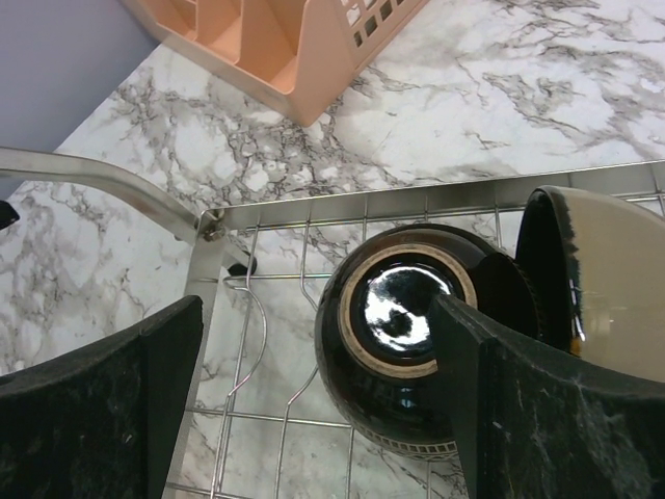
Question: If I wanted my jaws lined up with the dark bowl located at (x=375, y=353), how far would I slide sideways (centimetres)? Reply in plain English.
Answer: Estimate: 2.3 centimetres to the right.

